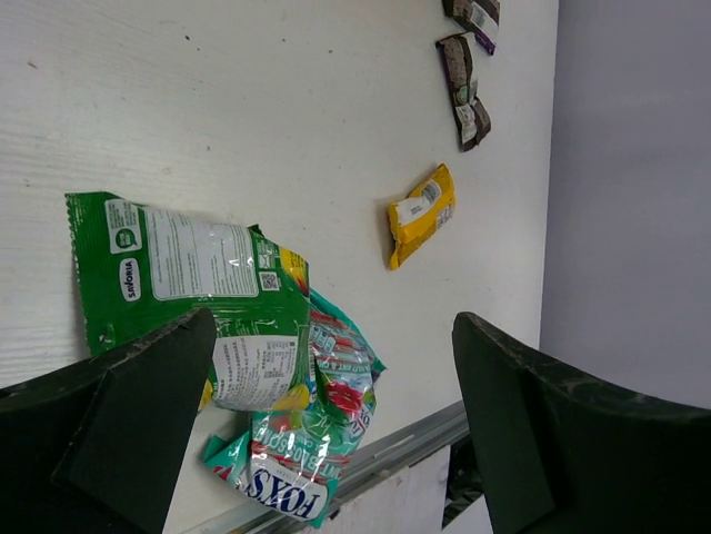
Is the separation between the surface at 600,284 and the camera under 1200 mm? Yes.
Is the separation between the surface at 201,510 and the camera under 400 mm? Yes.
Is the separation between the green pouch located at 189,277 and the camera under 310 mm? Yes.
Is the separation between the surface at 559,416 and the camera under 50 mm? No.
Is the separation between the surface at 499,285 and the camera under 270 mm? No.
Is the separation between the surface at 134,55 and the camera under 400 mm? Yes.
